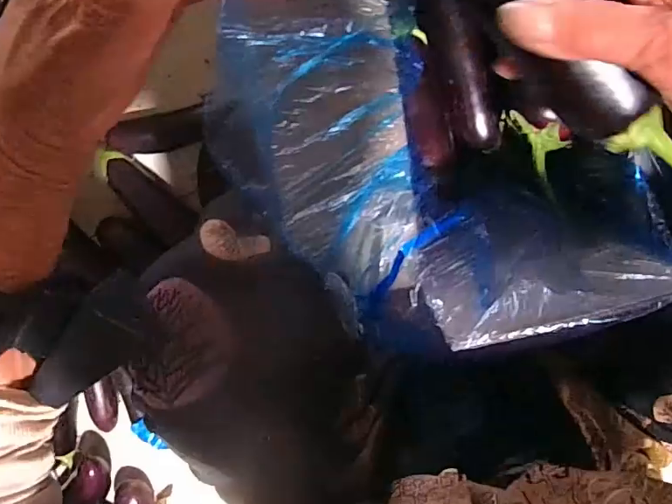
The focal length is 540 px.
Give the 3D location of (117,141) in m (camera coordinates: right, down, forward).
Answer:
(-0.255, -0.131, 0.584)

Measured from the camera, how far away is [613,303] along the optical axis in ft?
0.921

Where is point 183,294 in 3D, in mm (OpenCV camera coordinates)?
(-63, 18, 216)

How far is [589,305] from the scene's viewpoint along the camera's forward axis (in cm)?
28.1

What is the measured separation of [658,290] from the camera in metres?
0.284

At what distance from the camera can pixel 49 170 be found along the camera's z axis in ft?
0.521

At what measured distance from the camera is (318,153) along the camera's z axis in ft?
1.080

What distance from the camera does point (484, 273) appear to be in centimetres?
32.8

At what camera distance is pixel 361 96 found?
1.065ft

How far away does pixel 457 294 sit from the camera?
0.985 ft

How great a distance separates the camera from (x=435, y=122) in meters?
0.441

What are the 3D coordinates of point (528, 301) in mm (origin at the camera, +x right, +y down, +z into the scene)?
(107, 27, 284)
